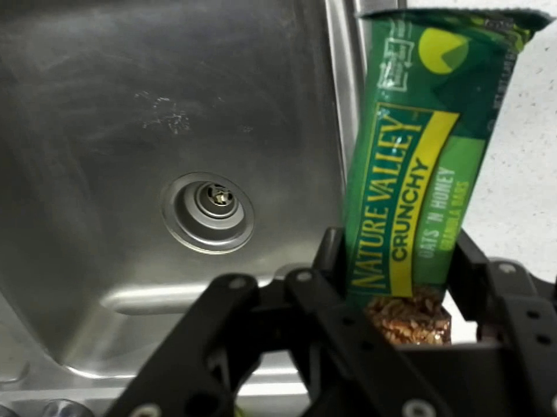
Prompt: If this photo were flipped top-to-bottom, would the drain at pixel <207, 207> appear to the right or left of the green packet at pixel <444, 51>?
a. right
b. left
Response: b

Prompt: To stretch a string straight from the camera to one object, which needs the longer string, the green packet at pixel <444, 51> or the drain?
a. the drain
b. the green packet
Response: a

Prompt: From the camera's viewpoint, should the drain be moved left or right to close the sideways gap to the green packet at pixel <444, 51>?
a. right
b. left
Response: a

